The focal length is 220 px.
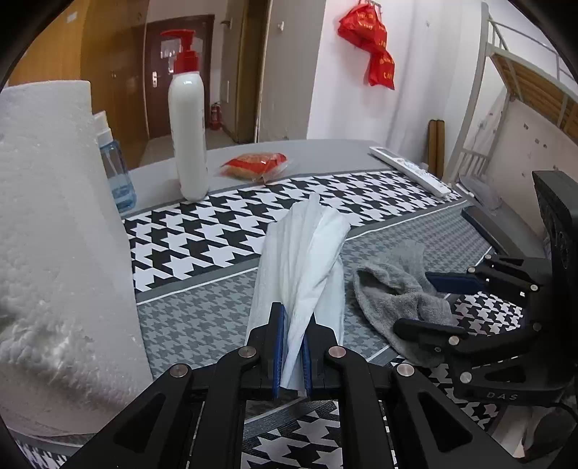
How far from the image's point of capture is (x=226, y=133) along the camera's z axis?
2.828m

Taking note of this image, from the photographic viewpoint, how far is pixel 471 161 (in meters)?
1.135

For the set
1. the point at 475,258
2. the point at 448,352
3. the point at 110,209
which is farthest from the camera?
the point at 475,258

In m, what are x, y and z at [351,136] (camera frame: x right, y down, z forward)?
(0.416, -0.787, 1.340)

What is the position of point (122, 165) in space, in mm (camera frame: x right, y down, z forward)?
(-199, -101, 193)

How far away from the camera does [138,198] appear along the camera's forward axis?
0.234 meters

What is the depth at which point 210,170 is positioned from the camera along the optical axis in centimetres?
29.3

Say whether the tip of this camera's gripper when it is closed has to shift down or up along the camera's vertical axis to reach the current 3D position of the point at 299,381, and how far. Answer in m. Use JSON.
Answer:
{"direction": "down", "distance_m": 0.028}

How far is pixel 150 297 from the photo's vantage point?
5.65 inches

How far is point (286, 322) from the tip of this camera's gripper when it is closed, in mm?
27

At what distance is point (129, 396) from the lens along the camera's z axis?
0.061 meters

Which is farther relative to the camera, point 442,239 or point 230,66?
point 230,66

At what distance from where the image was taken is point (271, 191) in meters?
0.260

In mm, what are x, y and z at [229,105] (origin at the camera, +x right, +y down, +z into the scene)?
(-819, -1939, 2410)

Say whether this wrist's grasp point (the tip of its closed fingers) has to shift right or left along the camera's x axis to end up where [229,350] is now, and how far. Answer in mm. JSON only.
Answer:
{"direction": "left", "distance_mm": 39}

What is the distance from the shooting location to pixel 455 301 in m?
0.168

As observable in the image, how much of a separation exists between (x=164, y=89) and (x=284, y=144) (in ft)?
11.283

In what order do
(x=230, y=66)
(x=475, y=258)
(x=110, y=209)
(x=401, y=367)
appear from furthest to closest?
(x=230, y=66)
(x=475, y=258)
(x=110, y=209)
(x=401, y=367)

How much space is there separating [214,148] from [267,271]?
2711mm

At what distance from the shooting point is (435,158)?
1743 mm

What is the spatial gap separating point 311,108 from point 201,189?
1167mm

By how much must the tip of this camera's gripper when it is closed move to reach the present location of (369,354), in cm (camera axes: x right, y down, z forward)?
(5.3, 3.5, 0.1)

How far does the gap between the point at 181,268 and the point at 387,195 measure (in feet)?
0.913

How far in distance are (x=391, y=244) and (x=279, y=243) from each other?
13.4cm

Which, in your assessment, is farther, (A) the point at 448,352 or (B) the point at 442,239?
(B) the point at 442,239

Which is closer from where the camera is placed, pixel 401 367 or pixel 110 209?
pixel 401 367

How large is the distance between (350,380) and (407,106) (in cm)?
197.2
